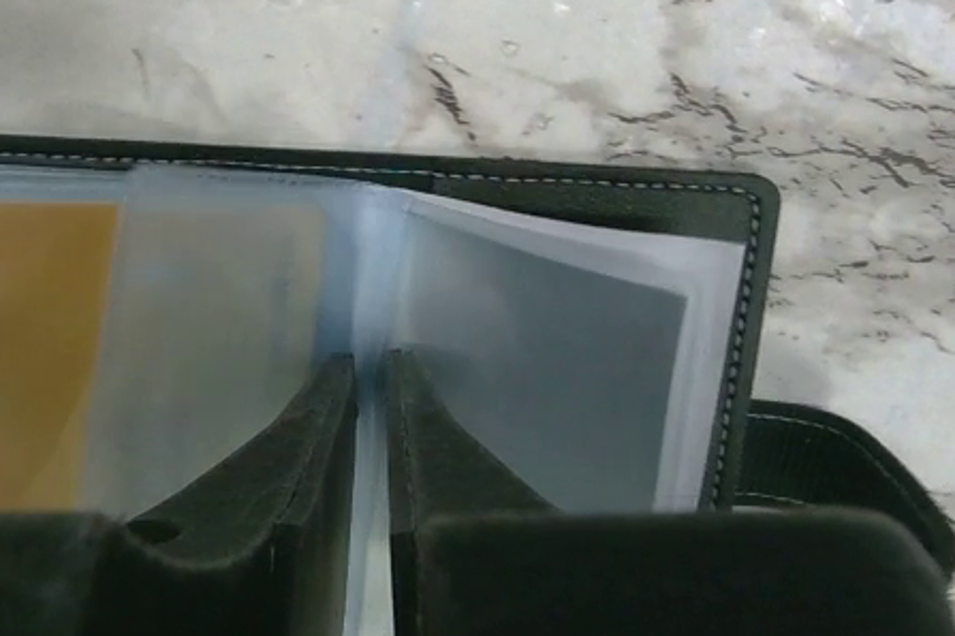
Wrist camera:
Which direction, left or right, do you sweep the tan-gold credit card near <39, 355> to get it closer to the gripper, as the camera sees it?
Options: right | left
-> right
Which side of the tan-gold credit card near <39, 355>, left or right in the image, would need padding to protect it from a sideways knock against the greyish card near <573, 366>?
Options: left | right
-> right
